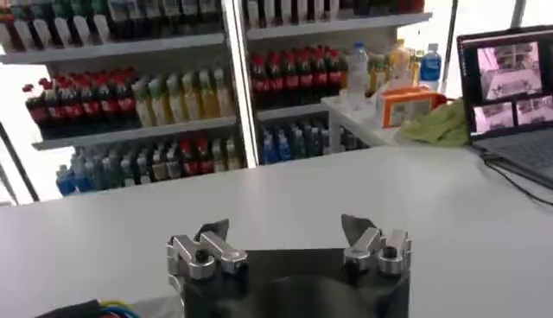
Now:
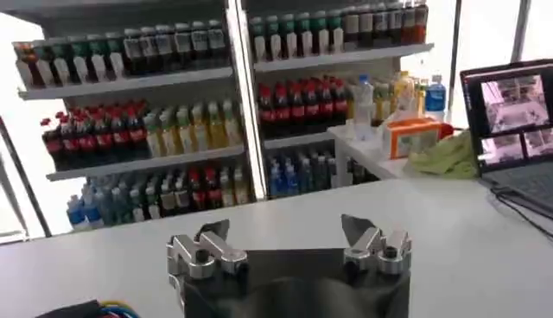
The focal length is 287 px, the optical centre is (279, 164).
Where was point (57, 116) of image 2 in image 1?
[40, 82]
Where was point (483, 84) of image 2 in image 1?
[479, 50]
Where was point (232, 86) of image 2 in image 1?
[223, 54]
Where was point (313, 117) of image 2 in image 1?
[307, 87]
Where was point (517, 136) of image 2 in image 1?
[509, 104]
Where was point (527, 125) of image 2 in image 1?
[519, 94]
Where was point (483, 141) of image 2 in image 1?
[475, 109]
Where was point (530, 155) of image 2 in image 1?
[520, 123]
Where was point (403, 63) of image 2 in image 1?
[400, 33]
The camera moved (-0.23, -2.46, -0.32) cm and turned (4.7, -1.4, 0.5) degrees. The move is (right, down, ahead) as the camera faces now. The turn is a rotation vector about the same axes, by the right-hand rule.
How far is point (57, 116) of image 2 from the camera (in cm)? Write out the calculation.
Same point in image 1: (40, 82)
Lens distortion: small
Without the rotation = (40, 82) rotated by (-4.7, 1.4, -0.5) degrees = (55, 110)
Parallax in y = 110 − 116 = -6 px, too small to triangulate
Depth ≈ 131.7 cm
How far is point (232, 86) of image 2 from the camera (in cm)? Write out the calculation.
Same point in image 1: (223, 54)
Lens distortion: small
Without the rotation = (223, 54) rotated by (-4.7, 1.4, -0.5) degrees = (231, 81)
Parallax in y = 81 − 86 = -5 px, too small to triangulate
Depth ≈ 163.0 cm
